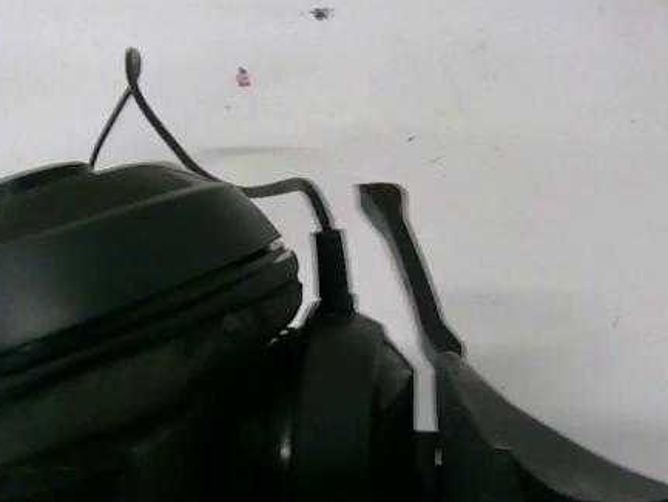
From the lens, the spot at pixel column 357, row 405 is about 10.5 cm away.
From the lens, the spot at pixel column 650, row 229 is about 34.8 cm away.
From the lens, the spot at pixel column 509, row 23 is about 39.8 cm away.
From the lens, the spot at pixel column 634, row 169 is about 36.0 cm away.
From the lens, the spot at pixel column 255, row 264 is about 11.8 cm away.
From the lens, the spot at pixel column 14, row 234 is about 9.9 cm away.
